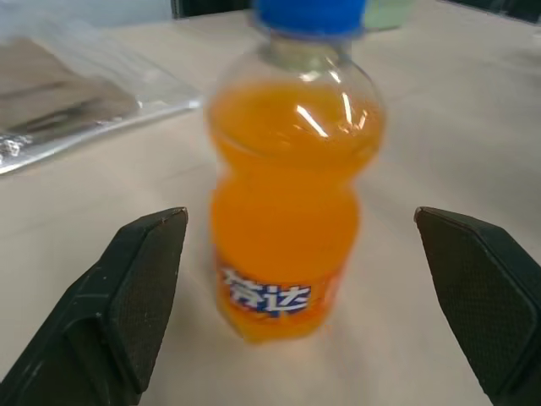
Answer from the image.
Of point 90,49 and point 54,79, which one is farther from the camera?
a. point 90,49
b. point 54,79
a. point 90,49

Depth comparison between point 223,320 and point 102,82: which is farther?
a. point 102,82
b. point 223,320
a. point 102,82

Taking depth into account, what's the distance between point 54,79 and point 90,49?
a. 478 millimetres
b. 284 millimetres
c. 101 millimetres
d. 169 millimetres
c. 101 millimetres

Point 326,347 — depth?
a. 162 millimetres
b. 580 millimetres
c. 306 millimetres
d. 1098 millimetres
a. 162 millimetres

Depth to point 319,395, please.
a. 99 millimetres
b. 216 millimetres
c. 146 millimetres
c. 146 millimetres

